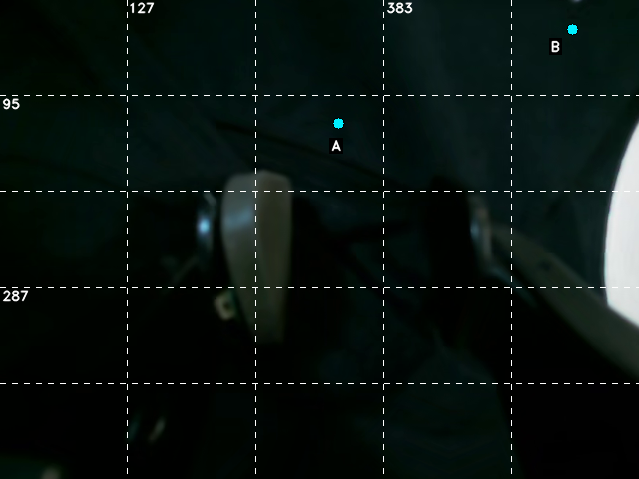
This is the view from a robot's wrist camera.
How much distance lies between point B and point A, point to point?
about 3.3 inches
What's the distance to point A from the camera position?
about 4.4 inches
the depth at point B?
about 4.7 inches
